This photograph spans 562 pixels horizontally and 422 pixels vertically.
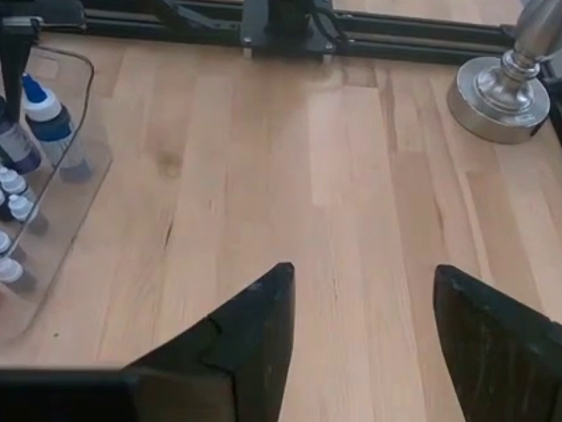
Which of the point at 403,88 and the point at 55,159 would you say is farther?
the point at 403,88

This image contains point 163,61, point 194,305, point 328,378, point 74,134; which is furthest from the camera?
point 163,61

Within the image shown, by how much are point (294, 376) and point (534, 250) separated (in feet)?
0.972

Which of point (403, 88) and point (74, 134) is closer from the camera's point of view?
point (74, 134)

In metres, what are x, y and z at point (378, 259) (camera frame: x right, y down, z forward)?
(0.101, 0.050, 0.435)

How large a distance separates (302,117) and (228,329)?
480 millimetres

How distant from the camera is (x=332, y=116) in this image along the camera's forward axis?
21.12 inches

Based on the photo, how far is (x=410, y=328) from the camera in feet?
1.305

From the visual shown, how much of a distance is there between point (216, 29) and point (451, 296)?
55.1cm

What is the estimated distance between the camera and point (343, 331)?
395 millimetres

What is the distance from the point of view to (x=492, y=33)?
0.609m

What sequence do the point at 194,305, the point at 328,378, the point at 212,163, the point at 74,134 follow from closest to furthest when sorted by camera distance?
1. the point at 328,378
2. the point at 194,305
3. the point at 74,134
4. the point at 212,163

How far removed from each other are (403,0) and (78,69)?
18.92 inches

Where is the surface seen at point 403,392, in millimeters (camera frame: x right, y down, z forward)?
(108, 160, 367)

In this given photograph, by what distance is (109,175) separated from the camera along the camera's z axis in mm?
474

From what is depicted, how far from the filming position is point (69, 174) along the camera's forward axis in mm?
451

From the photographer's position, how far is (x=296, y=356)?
0.381 m

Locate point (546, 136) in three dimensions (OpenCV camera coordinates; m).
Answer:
(0.354, -0.100, 0.539)

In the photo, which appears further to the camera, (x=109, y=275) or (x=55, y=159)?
(x=55, y=159)

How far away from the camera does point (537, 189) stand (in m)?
0.493

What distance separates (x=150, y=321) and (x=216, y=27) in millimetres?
383

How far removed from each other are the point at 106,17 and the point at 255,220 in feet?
1.147

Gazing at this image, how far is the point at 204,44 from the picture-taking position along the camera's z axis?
590mm
